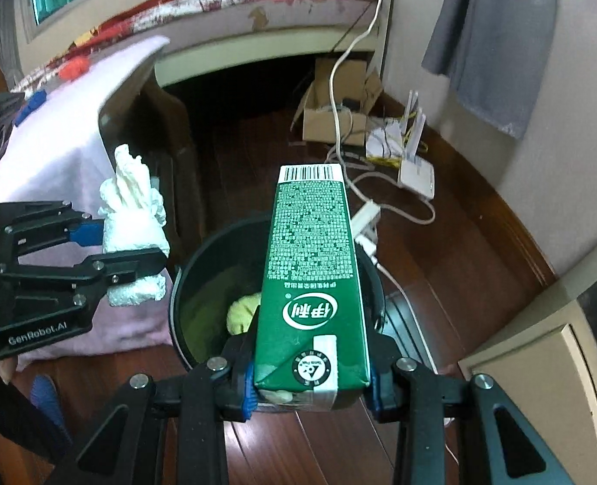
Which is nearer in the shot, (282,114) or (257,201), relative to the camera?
(257,201)

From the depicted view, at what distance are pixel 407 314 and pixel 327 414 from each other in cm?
25.8

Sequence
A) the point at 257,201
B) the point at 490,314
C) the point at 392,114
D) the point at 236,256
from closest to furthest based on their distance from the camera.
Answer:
1. the point at 236,256
2. the point at 490,314
3. the point at 257,201
4. the point at 392,114

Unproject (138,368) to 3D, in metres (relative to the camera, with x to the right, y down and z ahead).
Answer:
(-0.349, 0.271, 0.454)

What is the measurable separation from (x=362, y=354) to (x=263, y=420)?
44.2 centimetres

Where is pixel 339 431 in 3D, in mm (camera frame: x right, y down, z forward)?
(71, 340, 389)

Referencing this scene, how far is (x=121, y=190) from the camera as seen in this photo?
0.439ft

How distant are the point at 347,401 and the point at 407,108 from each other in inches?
37.09

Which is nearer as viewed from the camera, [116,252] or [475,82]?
[116,252]

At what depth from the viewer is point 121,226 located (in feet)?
0.43

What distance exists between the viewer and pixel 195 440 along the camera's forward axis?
4.7 cm

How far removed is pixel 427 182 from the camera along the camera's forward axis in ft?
2.23

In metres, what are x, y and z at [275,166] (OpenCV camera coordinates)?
(-0.068, -0.227, 0.771)

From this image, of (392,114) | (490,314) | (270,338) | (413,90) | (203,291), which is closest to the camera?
(270,338)

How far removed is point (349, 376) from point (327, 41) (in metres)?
0.95

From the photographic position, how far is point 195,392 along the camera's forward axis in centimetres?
6.4

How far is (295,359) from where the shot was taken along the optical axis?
80mm

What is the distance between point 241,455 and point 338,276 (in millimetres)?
475

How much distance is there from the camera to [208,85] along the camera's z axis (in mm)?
767

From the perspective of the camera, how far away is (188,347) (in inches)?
10.87

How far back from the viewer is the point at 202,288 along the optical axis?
0.34 metres

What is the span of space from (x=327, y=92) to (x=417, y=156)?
43.0cm

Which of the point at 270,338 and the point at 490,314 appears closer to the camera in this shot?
the point at 270,338
